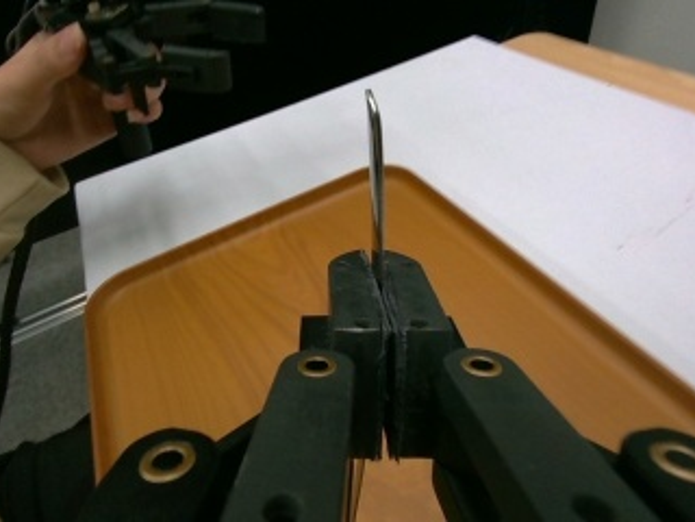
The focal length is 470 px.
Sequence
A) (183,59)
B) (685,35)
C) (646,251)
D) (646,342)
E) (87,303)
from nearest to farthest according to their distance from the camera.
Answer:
1. (646,342)
2. (183,59)
3. (646,251)
4. (87,303)
5. (685,35)

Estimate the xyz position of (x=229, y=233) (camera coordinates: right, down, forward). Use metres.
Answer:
(-0.094, -0.021, 0.369)

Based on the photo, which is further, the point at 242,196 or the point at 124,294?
the point at 242,196

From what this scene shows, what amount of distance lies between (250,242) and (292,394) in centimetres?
30.8

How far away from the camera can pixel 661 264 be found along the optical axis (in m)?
0.287

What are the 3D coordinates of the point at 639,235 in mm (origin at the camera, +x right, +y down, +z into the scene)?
(186, -16, 307)

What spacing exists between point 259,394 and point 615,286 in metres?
0.216

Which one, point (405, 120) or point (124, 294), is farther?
point (405, 120)

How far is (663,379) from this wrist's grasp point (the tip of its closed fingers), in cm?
18.9

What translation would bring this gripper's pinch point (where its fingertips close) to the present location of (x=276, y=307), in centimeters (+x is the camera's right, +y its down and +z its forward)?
(-5.1, 2.2, 19.5)

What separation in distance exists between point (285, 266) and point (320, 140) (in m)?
0.183

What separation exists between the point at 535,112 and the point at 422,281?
1.328 ft

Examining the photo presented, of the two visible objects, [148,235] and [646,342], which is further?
[148,235]

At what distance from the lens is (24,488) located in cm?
34.4

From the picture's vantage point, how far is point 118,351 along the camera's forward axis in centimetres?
30.4

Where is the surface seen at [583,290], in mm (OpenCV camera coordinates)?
(139, 17, 282)

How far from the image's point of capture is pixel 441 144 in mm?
426

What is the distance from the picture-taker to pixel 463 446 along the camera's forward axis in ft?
0.207

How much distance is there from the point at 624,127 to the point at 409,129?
18.1 cm

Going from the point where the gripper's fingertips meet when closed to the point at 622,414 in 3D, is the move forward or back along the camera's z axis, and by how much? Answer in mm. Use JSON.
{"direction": "forward", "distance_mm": 110}

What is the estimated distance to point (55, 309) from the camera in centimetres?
139.2

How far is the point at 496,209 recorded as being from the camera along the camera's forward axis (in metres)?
0.349

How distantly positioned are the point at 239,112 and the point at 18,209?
2.730ft

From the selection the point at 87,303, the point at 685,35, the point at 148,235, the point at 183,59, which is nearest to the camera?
the point at 183,59

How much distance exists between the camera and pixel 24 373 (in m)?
1.243

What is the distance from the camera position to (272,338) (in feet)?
0.949

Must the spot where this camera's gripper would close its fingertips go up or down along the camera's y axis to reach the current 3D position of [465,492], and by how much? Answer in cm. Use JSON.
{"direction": "down", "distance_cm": 2.4}
